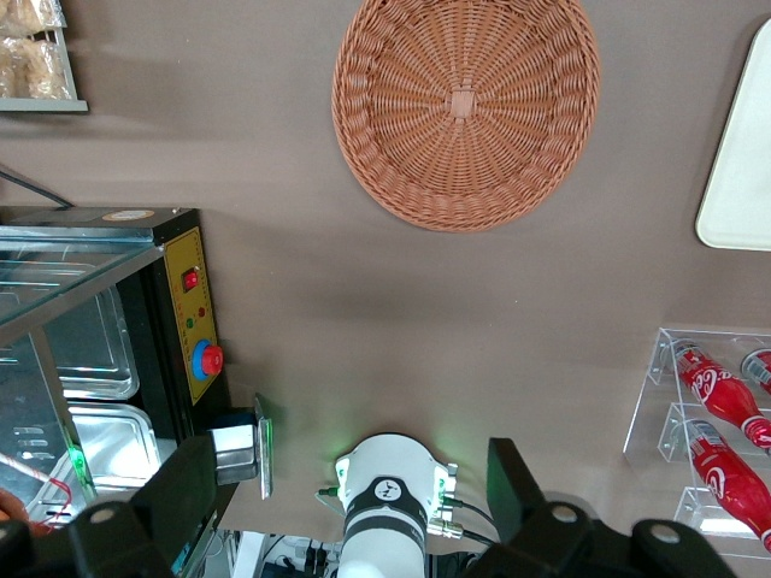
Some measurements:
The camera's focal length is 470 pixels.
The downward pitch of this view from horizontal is 68 deg.
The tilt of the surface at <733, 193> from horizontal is 1 deg.
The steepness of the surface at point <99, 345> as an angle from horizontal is 4 deg.
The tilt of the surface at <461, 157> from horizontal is 3 deg.
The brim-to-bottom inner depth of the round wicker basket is 4.5 centimeters.
